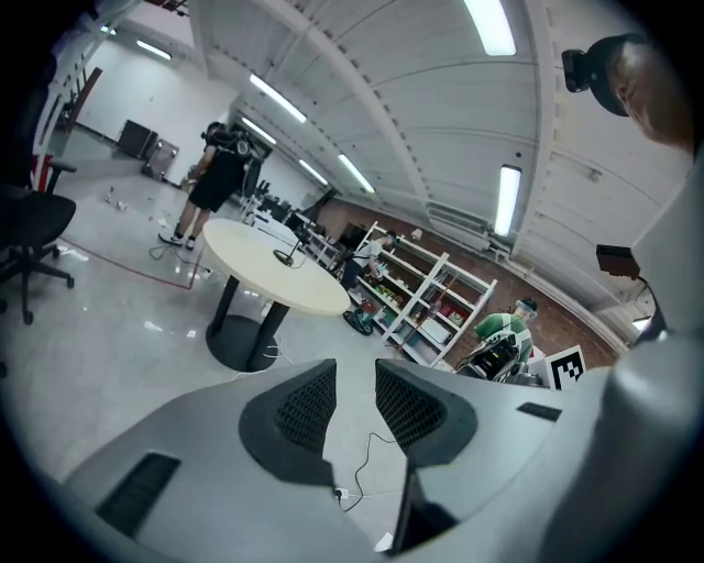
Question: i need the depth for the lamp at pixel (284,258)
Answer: 91.8 centimetres

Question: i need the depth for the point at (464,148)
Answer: 149.4 centimetres

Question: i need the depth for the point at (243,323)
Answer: 122.5 centimetres

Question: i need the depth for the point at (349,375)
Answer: 152.4 centimetres

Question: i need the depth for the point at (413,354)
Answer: 270.8 centimetres

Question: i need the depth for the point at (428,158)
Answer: 209.8 centimetres

